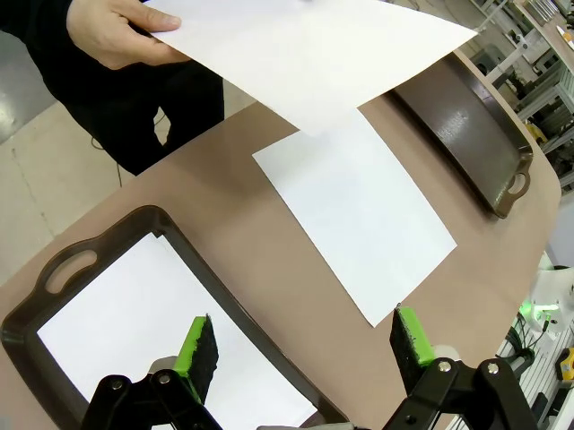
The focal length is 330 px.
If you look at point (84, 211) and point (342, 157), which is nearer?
point (342, 157)

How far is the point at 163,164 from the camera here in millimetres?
416

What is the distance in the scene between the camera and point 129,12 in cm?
19.4

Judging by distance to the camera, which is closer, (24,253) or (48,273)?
(48,273)

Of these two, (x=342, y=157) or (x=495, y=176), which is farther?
(x=495, y=176)

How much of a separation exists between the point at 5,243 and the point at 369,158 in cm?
147.3

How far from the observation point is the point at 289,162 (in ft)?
1.516

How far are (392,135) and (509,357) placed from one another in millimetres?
629

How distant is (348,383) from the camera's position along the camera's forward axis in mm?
389

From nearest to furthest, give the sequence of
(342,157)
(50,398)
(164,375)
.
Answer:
(164,375), (50,398), (342,157)

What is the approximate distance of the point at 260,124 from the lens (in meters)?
0.470

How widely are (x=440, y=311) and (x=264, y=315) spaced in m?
0.278

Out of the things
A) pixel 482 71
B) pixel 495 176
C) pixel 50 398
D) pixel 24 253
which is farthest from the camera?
pixel 482 71

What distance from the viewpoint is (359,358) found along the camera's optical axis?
0.403 metres

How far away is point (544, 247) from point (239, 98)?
1.421m

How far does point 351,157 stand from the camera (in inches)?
19.36

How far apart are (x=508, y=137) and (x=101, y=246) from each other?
0.832 meters

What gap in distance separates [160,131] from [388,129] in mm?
1136

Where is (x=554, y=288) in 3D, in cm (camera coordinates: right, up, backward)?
(70.6, -18.3, -62.6)

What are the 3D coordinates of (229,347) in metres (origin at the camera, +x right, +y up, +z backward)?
(-0.068, -0.155, -0.365)

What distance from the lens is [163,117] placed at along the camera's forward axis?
1376 mm

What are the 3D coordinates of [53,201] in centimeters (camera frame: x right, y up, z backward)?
(-101.2, 7.4, -115.7)

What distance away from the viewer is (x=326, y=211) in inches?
17.84
